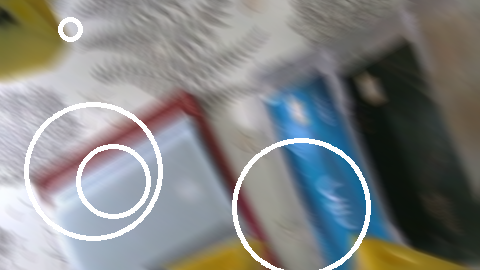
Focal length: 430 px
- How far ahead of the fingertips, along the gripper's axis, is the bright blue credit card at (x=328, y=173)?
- 8.1 cm.
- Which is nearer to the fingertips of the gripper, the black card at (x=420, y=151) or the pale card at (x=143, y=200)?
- The black card.
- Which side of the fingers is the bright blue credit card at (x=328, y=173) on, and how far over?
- 1.0 cm to the right.
